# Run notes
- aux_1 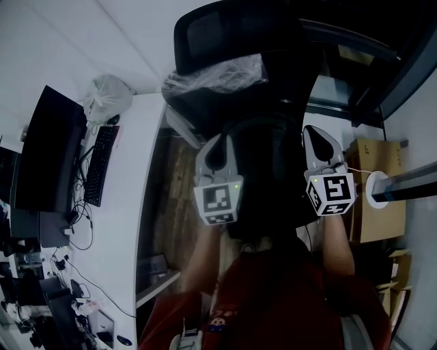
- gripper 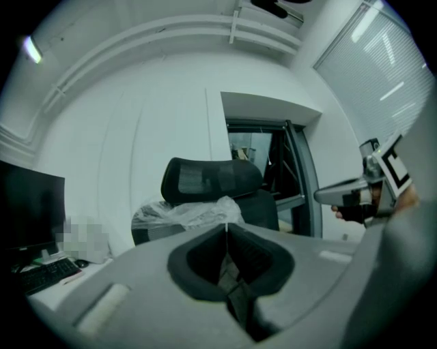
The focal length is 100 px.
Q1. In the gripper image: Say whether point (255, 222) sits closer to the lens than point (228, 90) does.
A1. Yes

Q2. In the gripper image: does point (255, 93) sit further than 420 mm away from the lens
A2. Yes

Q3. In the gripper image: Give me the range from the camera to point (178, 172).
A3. Depth: 303 mm.

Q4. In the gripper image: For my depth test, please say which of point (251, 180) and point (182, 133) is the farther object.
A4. Point (182, 133) sits farther back.

